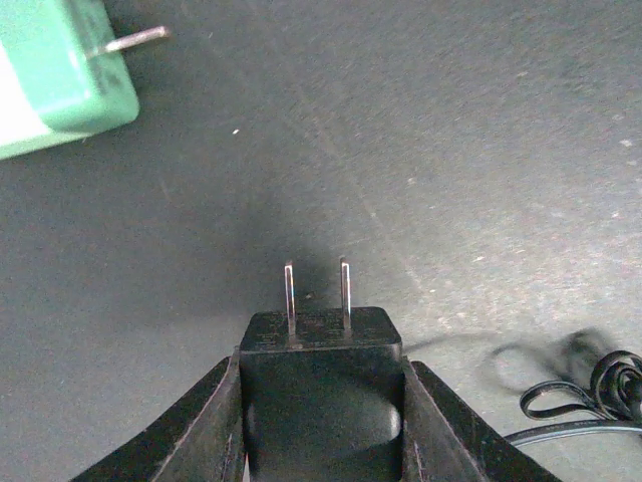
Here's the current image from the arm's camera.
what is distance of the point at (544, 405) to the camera Approximately 13.7 centimetres.
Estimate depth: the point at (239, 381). Approximately 8.4 centimetres.
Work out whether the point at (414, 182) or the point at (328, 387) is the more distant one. The point at (414, 182).
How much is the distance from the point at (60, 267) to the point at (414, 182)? Approximately 10.7 centimetres.
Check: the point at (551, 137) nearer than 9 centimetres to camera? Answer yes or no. No.
